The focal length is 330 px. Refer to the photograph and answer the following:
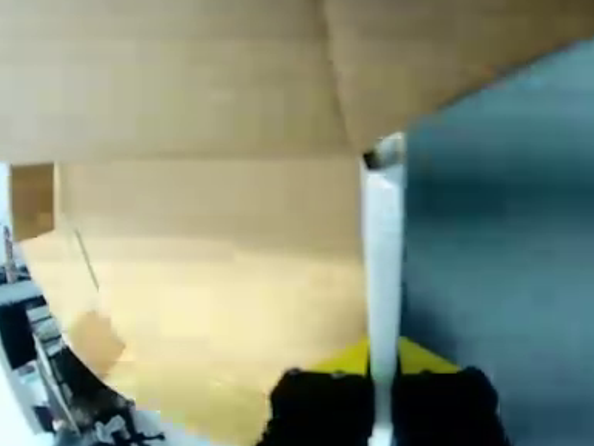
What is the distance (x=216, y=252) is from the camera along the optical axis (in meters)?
0.126

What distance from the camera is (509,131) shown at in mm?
132

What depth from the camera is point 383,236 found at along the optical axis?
61 mm

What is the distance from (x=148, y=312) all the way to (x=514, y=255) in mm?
196

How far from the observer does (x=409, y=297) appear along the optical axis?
0.168m

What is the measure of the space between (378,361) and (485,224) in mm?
106

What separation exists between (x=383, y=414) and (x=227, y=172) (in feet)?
0.305

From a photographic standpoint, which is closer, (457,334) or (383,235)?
(383,235)

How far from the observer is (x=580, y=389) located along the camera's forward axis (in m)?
0.113

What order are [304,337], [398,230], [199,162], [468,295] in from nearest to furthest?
[398,230]
[199,162]
[304,337]
[468,295]

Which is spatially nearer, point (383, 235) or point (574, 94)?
point (383, 235)

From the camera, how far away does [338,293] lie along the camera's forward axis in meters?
0.115

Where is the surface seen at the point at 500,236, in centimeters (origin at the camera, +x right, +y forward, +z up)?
(10.1, 13.9, -0.8)

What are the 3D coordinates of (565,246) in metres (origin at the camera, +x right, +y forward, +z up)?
(0.131, 0.120, -0.013)

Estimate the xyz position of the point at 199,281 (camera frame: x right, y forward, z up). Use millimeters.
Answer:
(-43, 136, -25)

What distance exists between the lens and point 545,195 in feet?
0.408

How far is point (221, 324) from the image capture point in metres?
0.144

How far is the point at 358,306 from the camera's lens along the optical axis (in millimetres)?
114

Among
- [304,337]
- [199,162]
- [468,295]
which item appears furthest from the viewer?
[468,295]

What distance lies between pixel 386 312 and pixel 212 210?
7.5 centimetres

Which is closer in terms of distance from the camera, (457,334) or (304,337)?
(304,337)

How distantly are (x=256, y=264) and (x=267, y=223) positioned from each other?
1.9 centimetres

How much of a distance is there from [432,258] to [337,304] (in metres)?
0.072
